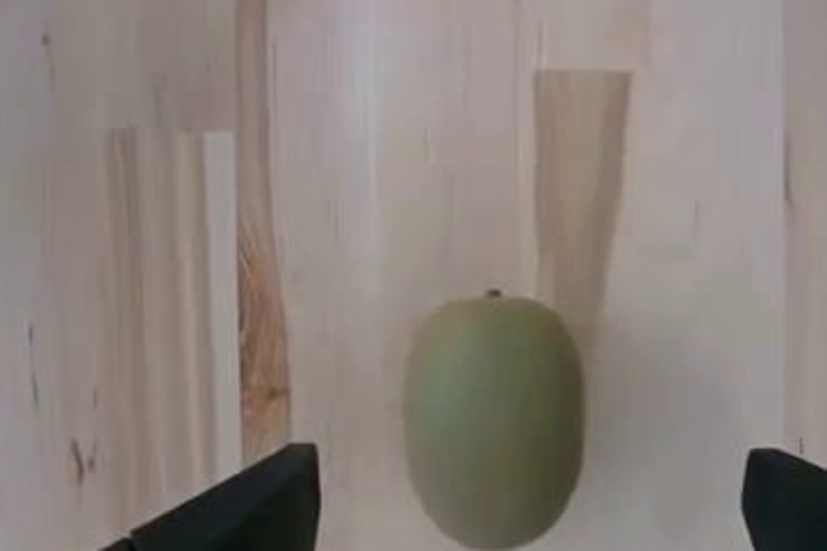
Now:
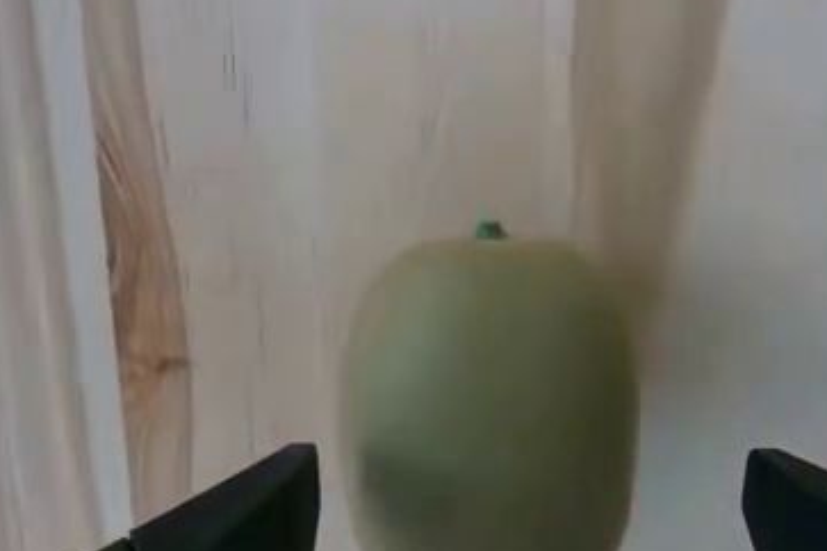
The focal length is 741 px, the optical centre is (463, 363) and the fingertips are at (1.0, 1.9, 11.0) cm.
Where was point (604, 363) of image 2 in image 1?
[564, 368]
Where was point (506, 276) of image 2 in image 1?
[504, 318]
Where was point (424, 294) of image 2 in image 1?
[461, 329]
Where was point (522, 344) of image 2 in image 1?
[520, 355]
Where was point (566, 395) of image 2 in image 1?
[545, 383]
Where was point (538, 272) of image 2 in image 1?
[523, 315]
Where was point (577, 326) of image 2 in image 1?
[549, 348]
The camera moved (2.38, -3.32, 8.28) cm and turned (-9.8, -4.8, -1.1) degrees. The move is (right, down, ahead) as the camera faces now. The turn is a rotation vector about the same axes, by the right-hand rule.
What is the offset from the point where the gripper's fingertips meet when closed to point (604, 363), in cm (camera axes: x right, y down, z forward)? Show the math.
In image 1: (564, 368)
Lens distortion: small
Without the rotation = (564, 368) rotated by (9.8, 4.8, 1.1) degrees = (631, 242)
Disparity in y = 242 - 363 = -121 px
Pixels from centre = 242 - 363 = -121 px
Depth = (focal length * move down - pixels from centre * move ahead) / disparity = (741 * (-3.32) - (-121) * 8.28) / (-121) = (-2460.12 - (-1001.88)) / (-121) = -1458.24 / (-121) = 12.1 cm
Right of the camera = (x - centre x) * depth / focal length = (604 - 463) * 12.1 / 741 = 2.3 cm
Down from the camera = (y - centre y) * depth / focal length = (363 - 363) * 12.1 / 741 = 0.0 cm
Offset = (right, down, depth) - fingertips = (2.3, 0.0, 12.1) - (1.0, 1.9, 11.0) = (1.3, -1.9, 1.1) cm
Between the fingers? no
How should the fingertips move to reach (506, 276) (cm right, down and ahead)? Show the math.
In image 1: (504, 318)
Lens distortion: small
Without the rotation = (504, 318) rotated by (9.8, 4.8, 1.1) degrees = (571, 189)
Disparity in y = 189 - 276 = -87 px
Pixels from centre = 189 - 363 = -174 px
Depth = (focal length * move down - pixels from centre * move ahead) / disparity = (741 * (-3.32) - (-174) * 8.28) / (-87) = (-2460.12 - (-1440.72)) / (-87) = -1019.4 / (-87) = 11.7 cm
Right of the camera = (x - centre x) * depth / focal length = (506 - 463) * 11.7 / 741 = 0.7 cm
Down from the camera = (y - centre y) * depth / focal length = (276 - 363) * 11.7 / 741 = -1.4 cm
Offset = (right, down, depth) - fingertips = (0.7, -1.4, 11.7) - (1.0, 1.9, 11.0) = (-0.3, -3.3, 0.7) cm
Between the fingers? no
